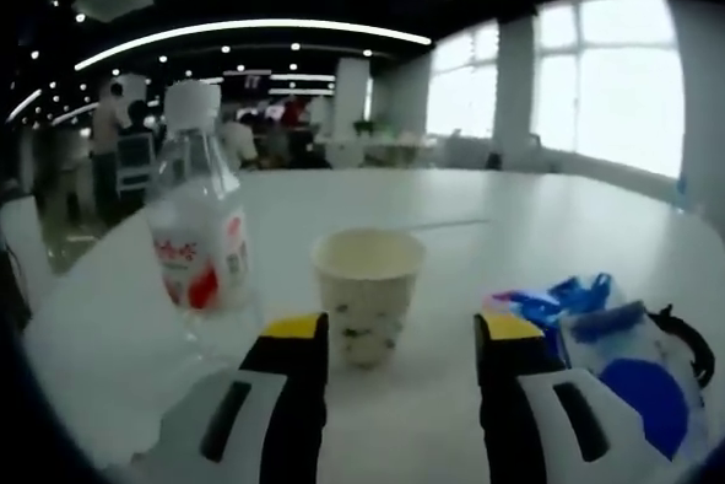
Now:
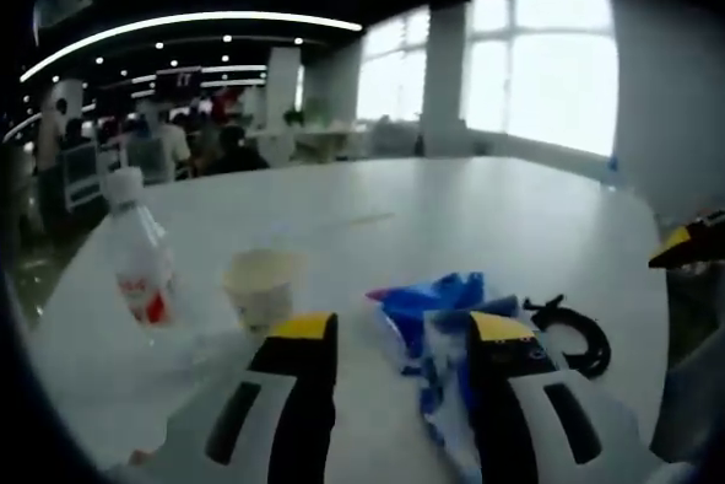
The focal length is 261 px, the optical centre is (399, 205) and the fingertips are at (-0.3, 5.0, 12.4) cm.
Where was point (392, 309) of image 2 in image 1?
[528, 312]
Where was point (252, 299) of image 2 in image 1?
[365, 289]
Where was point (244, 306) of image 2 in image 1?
[348, 300]
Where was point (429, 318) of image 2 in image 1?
[566, 325]
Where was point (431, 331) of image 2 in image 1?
[568, 338]
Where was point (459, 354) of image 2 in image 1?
[599, 362]
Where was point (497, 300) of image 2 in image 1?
[620, 307]
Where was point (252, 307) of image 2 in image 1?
[362, 301]
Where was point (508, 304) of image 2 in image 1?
[631, 311]
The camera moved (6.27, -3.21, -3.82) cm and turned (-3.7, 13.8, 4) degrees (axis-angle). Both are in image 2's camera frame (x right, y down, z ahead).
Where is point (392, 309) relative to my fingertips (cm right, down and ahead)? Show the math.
Match in image 1: (528, 312)
Lens distortion: too large to triangulate
Depth: about 23.1 cm
Right of the camera: about -0.7 cm
Down from the camera: about 9.7 cm
Offset = (right, down, depth) - fingertips = (-0.7, 9.7, 23.1) - (-0.3, 5.0, 12.4) = (-0.4, 4.7, 10.7) cm
Between the fingers? no
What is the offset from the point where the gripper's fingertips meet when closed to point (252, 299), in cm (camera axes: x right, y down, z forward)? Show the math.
Match in image 1: (365, 289)
Lens distortion: too large to triangulate
Depth: about 16.6 cm
Right of the camera: about -11.2 cm
Down from the camera: about 7.1 cm
Offset = (right, down, depth) - fingertips = (-11.2, 7.1, 16.6) - (-0.3, 5.0, 12.4) = (-10.9, 2.1, 4.2) cm
Between the fingers? no
